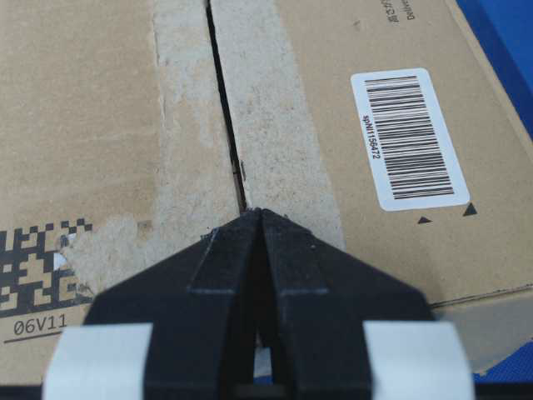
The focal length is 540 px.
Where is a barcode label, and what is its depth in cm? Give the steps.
Pixel: (417, 174)
Opposite edges: (367, 149), (447, 130)
Span in pixels = √((447 − 367)² + (149 − 130)²) = 82 px
Actual span ≈ 2.8 cm
Distance = focal length × actual span / span in pixels = 540 × 2.8 / 82 = 18.4 cm
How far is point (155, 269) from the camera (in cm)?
11.2
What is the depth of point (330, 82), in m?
0.194
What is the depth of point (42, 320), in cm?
15.6
